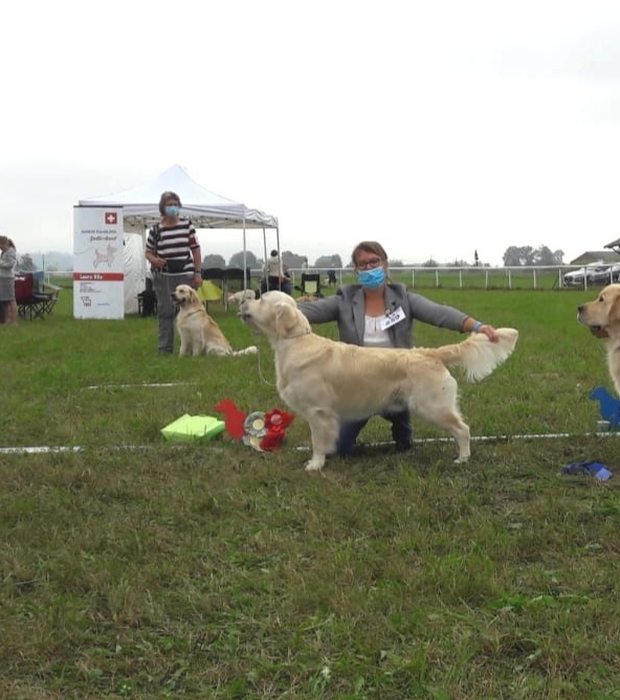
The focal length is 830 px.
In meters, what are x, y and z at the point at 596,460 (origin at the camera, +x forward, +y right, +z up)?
(4.65, 1.59, -0.62)

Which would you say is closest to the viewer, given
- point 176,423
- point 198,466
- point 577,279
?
point 198,466

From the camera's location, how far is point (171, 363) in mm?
9271

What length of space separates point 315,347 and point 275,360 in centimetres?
29

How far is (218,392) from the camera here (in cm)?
713

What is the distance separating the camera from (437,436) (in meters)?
5.56

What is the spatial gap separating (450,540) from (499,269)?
31.6m

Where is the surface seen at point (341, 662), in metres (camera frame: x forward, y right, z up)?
(2.44, 0.09, -0.92)

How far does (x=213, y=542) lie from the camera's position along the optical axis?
3.45 m

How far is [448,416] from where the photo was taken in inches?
186

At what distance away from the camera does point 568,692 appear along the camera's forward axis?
2241 millimetres

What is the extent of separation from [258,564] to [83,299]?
14.7m

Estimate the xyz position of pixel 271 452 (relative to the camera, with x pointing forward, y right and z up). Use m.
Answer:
(5.04, -0.23, -0.62)

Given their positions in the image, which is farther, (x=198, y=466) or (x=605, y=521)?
(x=198, y=466)

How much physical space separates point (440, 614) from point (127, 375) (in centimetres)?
603

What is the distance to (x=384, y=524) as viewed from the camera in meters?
3.62

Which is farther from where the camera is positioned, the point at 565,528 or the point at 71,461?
the point at 71,461

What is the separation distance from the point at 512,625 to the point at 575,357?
678 cm

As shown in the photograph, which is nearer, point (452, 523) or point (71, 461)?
point (452, 523)

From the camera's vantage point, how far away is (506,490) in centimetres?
413

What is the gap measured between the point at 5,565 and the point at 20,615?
46 cm

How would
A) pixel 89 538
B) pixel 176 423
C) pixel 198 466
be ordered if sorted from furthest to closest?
1. pixel 176 423
2. pixel 198 466
3. pixel 89 538

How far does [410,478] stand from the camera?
4.33m
